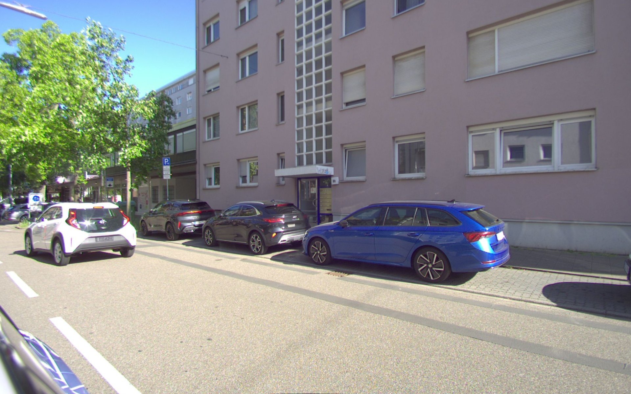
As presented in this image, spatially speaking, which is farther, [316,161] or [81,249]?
[316,161]

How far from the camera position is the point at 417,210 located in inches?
250

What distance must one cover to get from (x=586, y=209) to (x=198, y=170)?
59.3 feet

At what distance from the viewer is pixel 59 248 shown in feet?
25.3

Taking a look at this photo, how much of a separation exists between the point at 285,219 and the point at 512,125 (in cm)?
682

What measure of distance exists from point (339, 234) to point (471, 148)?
211 inches

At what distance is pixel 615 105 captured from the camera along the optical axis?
7546mm

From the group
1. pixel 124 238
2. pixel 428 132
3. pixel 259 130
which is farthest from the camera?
pixel 259 130

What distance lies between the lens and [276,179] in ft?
50.2

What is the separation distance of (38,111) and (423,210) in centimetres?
2568

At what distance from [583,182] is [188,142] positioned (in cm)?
2364

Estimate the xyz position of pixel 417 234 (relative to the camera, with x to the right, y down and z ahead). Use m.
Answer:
(1.99, 0.70, 6.09)

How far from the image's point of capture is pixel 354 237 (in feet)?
23.2

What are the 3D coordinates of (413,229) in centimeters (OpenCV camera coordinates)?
(196, 62, 623)

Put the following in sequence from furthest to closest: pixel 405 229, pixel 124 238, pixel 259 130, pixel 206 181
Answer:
pixel 206 181 > pixel 259 130 > pixel 124 238 > pixel 405 229

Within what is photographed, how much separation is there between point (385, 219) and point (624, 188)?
5.75 meters

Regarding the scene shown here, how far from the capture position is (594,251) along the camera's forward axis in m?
7.82

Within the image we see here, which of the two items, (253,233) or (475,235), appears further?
(253,233)

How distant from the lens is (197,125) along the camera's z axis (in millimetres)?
19854

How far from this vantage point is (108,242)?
25.8ft

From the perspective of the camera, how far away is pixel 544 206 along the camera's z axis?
27.7 ft

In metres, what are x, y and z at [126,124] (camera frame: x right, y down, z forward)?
(-10.09, -3.81, 17.96)

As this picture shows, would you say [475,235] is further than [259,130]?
No
